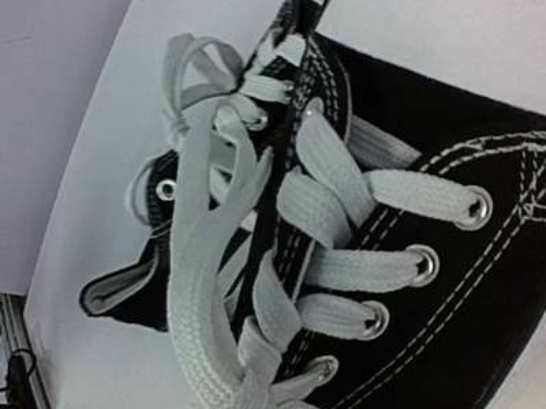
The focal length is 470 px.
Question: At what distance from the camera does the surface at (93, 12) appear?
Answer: 18.3 inches

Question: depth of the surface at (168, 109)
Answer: 7.8 inches

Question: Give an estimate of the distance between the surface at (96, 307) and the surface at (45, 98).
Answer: 13.4 inches

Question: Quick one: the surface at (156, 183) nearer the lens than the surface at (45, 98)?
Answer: Yes

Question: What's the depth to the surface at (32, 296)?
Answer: 21.5 inches

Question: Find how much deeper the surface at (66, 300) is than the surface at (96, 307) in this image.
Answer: 8.5 inches

